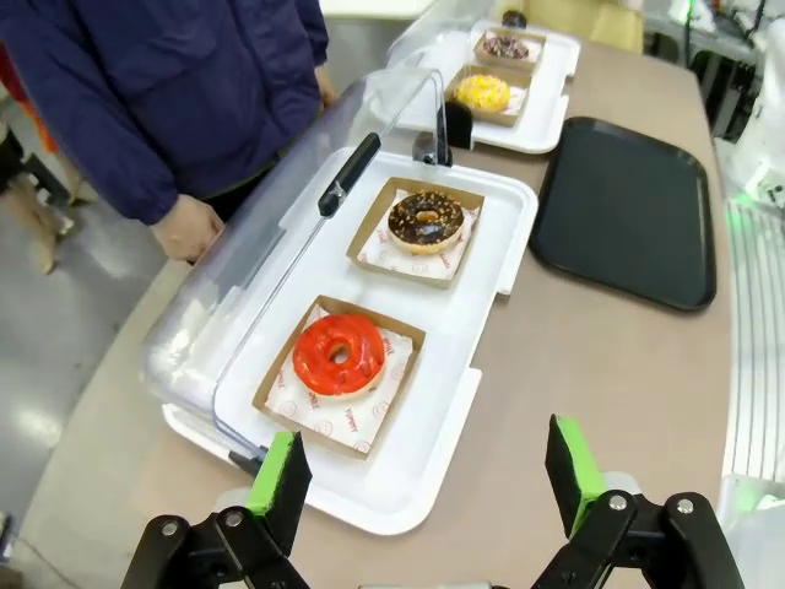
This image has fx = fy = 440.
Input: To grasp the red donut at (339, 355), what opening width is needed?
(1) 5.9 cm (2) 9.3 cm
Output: (2)
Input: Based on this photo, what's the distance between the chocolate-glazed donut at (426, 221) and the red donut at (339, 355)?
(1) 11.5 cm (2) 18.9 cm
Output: (2)
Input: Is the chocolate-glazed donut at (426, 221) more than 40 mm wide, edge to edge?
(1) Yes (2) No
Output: (1)
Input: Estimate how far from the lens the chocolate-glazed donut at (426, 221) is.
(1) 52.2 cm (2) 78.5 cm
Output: (1)
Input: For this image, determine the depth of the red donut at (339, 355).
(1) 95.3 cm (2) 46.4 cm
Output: (2)
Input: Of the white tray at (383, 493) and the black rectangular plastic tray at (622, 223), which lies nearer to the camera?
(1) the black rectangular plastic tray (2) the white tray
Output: (2)
